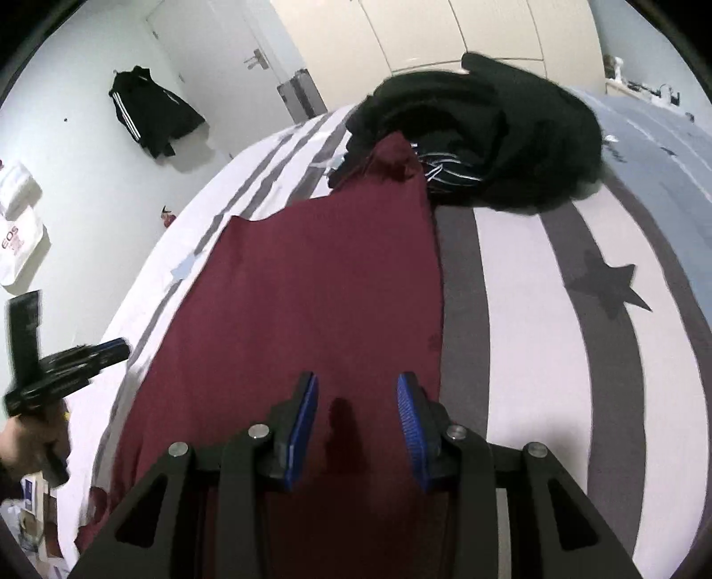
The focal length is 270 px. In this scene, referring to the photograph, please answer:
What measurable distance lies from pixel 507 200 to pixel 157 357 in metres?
0.37

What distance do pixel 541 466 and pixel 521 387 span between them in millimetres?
76

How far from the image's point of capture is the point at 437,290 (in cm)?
16.5

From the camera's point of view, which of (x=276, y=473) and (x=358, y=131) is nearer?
(x=276, y=473)

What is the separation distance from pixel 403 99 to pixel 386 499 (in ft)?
0.92

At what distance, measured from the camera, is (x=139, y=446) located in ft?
0.55

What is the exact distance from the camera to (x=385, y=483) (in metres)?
0.11

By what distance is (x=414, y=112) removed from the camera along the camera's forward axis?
7.35 inches

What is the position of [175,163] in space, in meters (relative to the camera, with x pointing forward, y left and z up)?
(1.611, 1.443, 1.162)

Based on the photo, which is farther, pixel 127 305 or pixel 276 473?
pixel 127 305

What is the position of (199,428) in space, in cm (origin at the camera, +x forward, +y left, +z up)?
(16.2, 11.4, -8.6)

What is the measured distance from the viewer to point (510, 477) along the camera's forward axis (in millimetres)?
61

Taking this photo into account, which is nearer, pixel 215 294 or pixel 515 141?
pixel 515 141

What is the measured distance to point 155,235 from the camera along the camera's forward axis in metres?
1.55

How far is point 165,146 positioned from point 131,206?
509 mm

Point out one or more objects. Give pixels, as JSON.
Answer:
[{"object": "black jacket", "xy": [151, 111]}]

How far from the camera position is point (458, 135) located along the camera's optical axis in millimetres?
177

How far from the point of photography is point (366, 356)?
0.511ft
